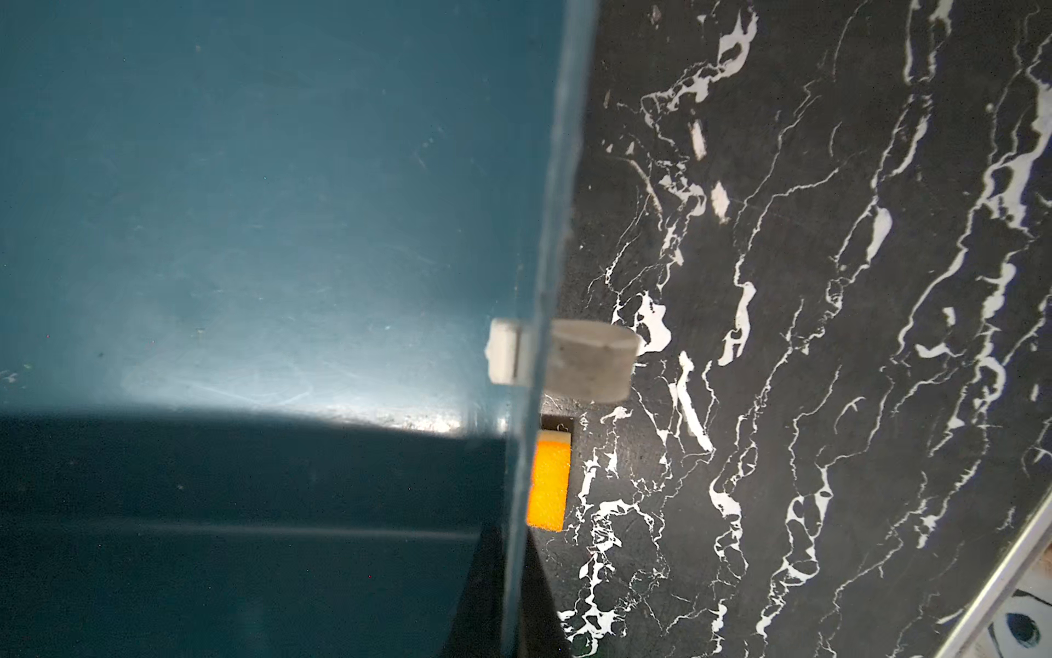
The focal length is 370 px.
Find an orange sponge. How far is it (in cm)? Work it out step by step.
Position in the image: (549, 484)
Edge pixels: (544, 529), (555, 431)
Span in pixels = √((555 - 544)² + (529 - 431)²) = 99 px
Actual span ≈ 7.4 cm
Depth = focal length · actual span / span in pixels = 370 · 7.4 / 99 = 27.7 cm
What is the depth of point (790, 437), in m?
0.25
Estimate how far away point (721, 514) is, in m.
0.28
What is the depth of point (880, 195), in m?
0.20
